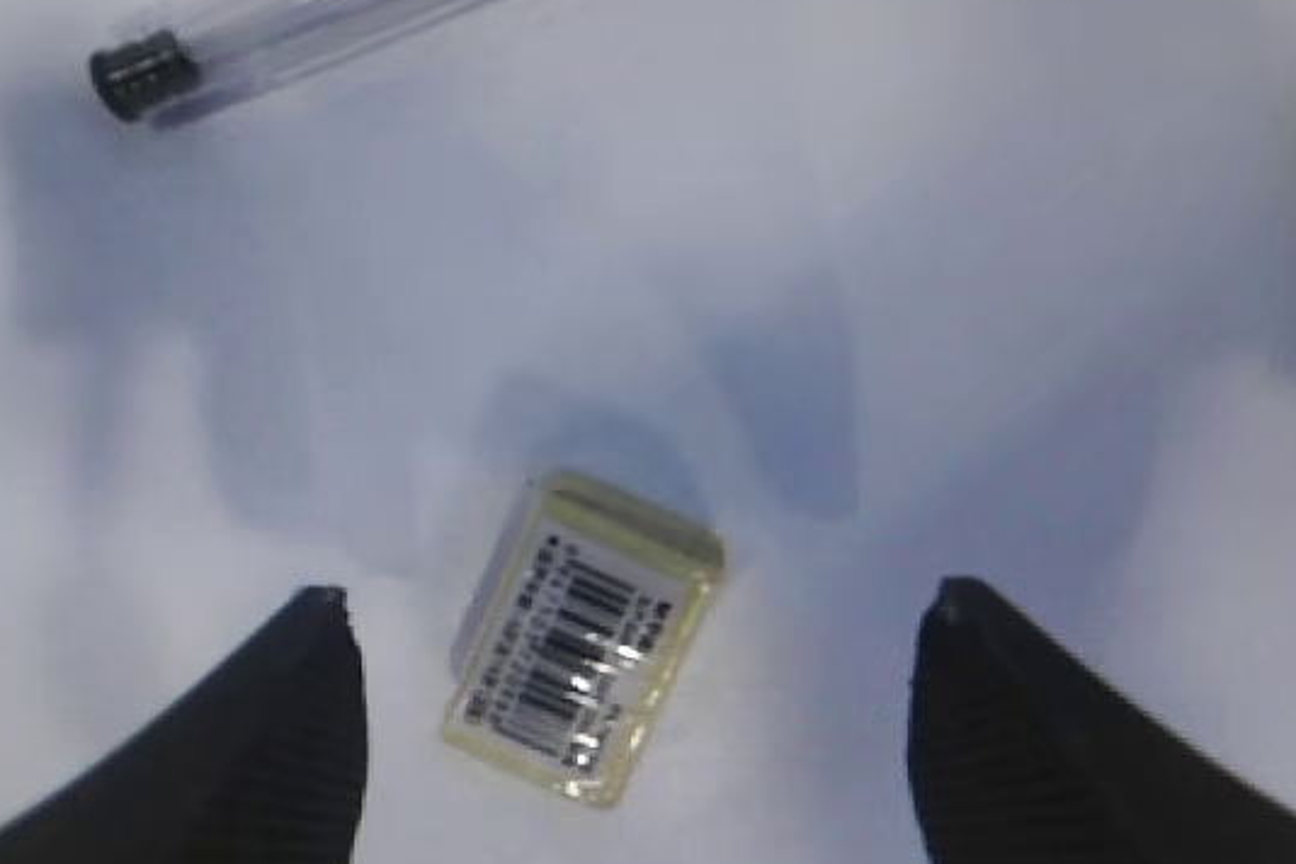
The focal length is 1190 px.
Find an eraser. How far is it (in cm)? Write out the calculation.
Position in the image: (581, 637)
Opposite edges: (515, 771), (640, 495)
Size in the image = sqrt((640 - 515)^2 + (771 - 495)^2) = 303 px
Real size ≈ 3.3 cm
Distance = focal length * real size / size in the image = 1190 * 3.3 / 303 = 13.0 cm
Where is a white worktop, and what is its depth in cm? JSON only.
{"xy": [1025, 192], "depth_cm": 13.2}
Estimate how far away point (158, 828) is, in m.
0.08
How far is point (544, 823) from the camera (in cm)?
15.1
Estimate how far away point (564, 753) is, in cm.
13.1
